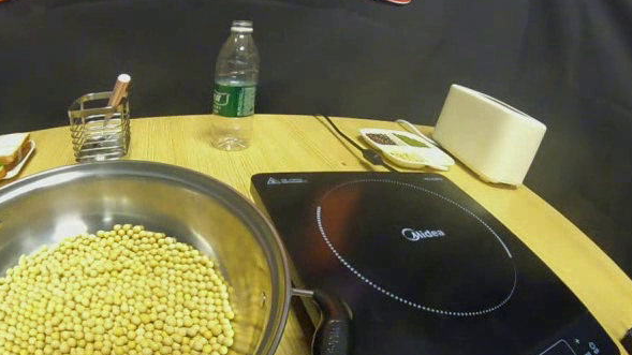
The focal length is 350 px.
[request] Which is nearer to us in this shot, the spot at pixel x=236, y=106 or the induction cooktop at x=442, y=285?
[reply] the induction cooktop at x=442, y=285
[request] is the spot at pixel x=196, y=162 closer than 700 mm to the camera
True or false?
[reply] true
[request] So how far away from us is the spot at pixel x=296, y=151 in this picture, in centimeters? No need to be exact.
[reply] around 56 cm
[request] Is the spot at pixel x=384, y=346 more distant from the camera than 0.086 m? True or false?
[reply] true
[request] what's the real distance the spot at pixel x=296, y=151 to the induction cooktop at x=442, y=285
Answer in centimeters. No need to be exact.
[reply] around 37 cm
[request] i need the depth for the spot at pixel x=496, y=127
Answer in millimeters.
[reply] around 559 mm
